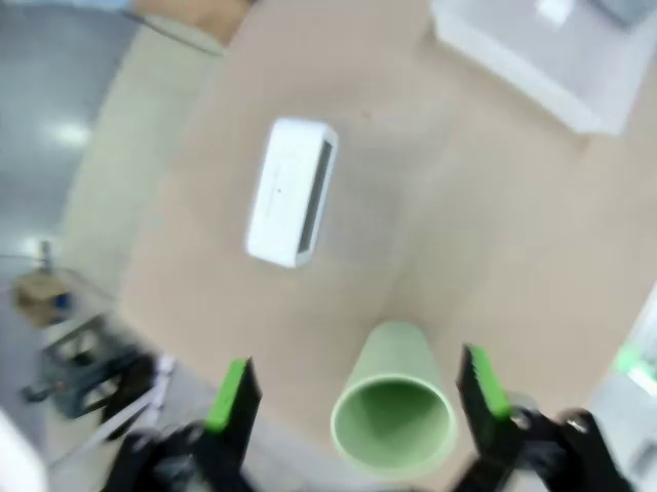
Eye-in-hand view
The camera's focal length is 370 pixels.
Prompt: If the arm picks up objects in order from the left of the image to the right, which does it grab first, the cup located at (x=395, y=416) or the block located at (x=293, y=193)?
Response: The block

Prompt: In the camera view, does sliding the cup located at (x=395, y=416) away from the block located at (x=293, y=193) mean moving it right or left?
Response: Right

